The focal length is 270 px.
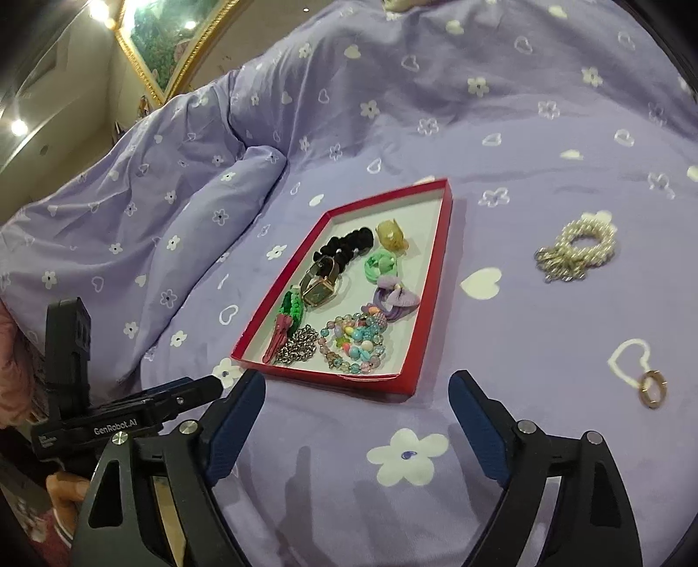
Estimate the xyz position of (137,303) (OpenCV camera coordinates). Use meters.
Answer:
(-0.553, 0.013, 0.517)

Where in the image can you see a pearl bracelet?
(578, 254)

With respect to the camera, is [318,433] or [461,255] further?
[461,255]

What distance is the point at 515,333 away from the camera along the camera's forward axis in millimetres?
161

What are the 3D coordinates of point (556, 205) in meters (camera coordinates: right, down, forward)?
(0.219, -0.101, 0.216)

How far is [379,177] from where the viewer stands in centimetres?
47.0

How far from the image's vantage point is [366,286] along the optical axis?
289 mm

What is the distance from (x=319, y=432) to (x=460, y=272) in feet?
0.58

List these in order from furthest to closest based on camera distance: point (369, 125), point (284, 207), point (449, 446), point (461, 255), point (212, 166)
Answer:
point (212, 166), point (284, 207), point (369, 125), point (461, 255), point (449, 446)

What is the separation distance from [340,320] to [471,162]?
1.049ft

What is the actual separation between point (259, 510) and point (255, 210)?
2.353 feet

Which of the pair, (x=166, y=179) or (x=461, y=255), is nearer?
(x=461, y=255)

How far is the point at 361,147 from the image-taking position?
0.53 meters

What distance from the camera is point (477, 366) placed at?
16.0cm

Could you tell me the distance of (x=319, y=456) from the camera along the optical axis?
14.4 cm

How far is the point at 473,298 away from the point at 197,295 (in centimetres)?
55.8

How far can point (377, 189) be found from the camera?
45.2cm

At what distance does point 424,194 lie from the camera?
349 mm
